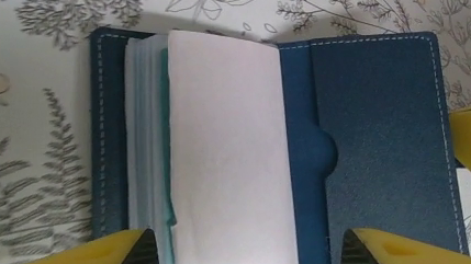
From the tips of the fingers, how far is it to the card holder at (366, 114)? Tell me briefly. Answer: 11.0 centimetres, roughly.
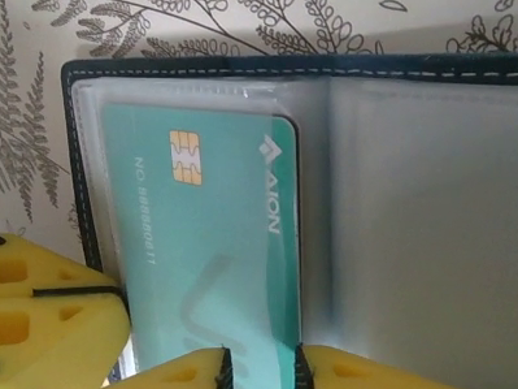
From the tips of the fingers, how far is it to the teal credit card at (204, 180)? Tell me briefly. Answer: 3.8 centimetres, roughly.
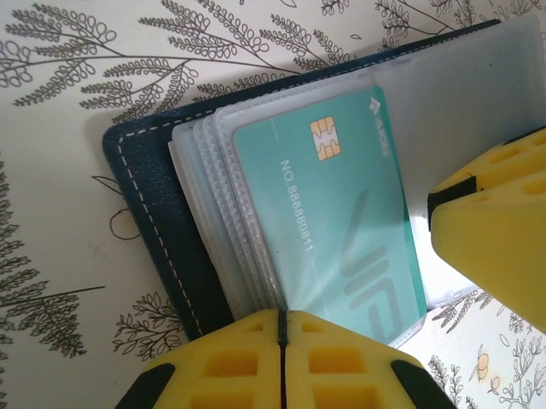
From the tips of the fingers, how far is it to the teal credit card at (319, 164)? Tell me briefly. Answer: 4.7 centimetres, roughly.
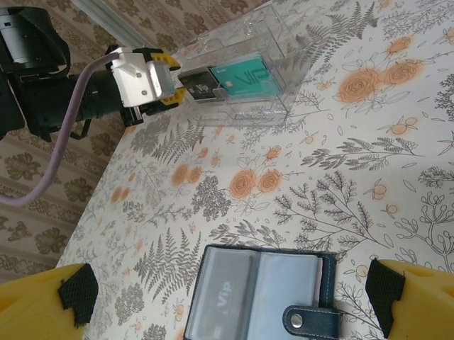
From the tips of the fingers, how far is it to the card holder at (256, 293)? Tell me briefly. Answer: 18.2 centimetres, roughly.
